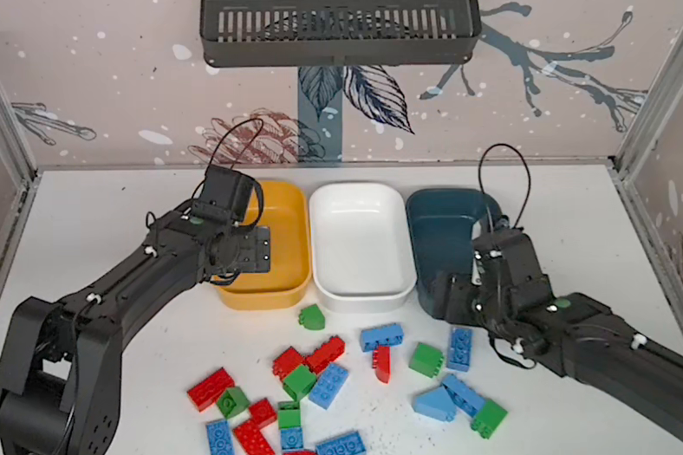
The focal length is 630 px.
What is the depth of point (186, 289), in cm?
67.5
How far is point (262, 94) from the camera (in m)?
1.161
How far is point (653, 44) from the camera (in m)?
1.075
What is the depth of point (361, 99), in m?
1.175
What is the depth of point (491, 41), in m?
1.080
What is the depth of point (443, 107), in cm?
118.6
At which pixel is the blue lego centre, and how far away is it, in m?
(326, 391), 0.926 m
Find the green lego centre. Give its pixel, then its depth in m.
(300, 382), 0.917 m
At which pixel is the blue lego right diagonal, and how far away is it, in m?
(467, 397), 0.903 m
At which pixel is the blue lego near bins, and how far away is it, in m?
(373, 338), 0.971 m
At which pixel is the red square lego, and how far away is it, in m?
(289, 360), 0.953 m
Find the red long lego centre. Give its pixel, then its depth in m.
(333, 349), 0.952 m
